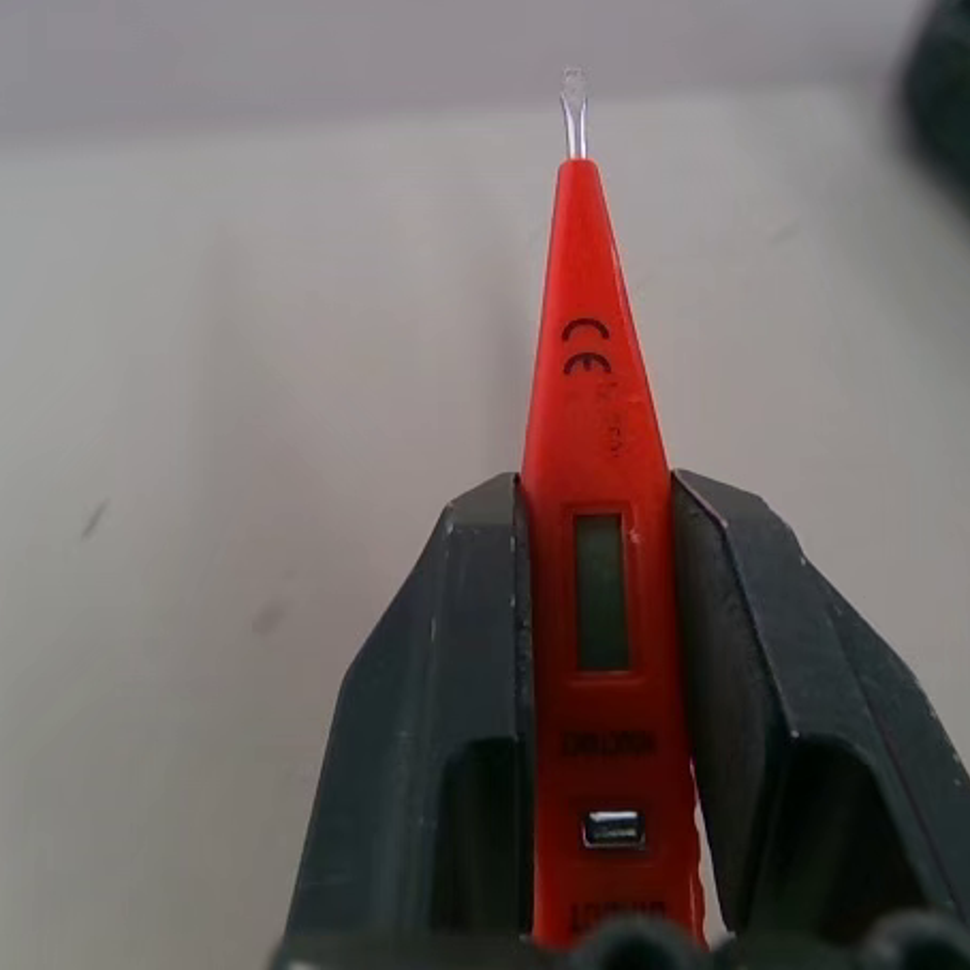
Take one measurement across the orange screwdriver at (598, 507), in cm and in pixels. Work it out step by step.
Real size ≈ 1.5 cm
Edge pixels: (529, 509), (670, 505)
Size in the image = √((670 - 529)² + (509 - 505)²) = 141 px
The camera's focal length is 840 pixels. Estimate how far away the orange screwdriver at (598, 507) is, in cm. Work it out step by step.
Distance from the camera = focal length × real size / size in the image = 840 × 1.5 / 141 = 8.9 cm
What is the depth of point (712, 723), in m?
0.073
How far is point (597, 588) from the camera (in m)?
0.082
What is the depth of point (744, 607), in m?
0.068
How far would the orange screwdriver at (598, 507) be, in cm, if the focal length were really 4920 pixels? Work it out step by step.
Distance from the camera = focal length × real size / size in the image = 4920 × 1.5 / 141 = 52.3 cm
